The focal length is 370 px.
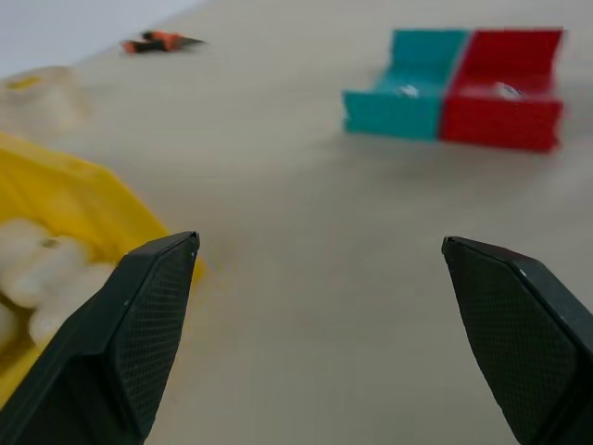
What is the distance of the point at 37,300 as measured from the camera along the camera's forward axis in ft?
0.645

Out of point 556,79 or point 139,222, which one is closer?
point 139,222

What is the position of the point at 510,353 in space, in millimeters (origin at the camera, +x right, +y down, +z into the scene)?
(42, 25, 70)

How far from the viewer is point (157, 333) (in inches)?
2.81

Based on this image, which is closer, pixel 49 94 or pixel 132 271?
pixel 132 271

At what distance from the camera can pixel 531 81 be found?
0.319 meters

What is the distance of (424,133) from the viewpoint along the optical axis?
0.278 metres

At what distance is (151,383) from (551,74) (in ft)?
1.290

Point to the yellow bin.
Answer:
(65, 198)

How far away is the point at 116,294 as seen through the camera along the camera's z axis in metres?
0.065

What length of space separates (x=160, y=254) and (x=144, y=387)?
2.6cm

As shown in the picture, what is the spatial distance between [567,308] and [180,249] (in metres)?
0.079

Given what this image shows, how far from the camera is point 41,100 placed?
40.0 centimetres

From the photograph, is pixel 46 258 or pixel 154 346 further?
pixel 46 258

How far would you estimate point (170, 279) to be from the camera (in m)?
0.080

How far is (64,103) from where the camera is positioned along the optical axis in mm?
408

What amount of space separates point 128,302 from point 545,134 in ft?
0.892

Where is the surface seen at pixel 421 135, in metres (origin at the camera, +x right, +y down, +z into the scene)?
(0.097, -0.068, 0.280)
